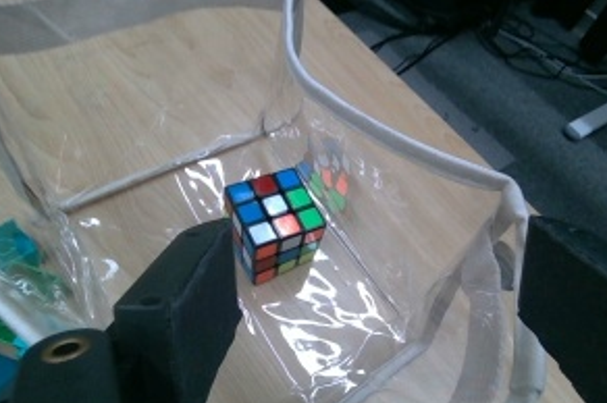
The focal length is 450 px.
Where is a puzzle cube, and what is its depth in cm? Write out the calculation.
Location: (271, 208)
Opposite edges: (258, 179), (293, 267)
Size in pixels = √((293 − 258)² + (267 − 179)²) = 95 px
Physical size ≈ 7.3 cm
Depth = focal length × physical size / size in pixels = 450 × 7.3 / 95 = 34.6 cm
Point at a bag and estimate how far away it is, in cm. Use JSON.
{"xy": [140, 104], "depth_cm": 41.6}
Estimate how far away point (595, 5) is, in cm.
187.4
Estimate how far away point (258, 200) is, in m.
0.32
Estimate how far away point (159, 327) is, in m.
0.07
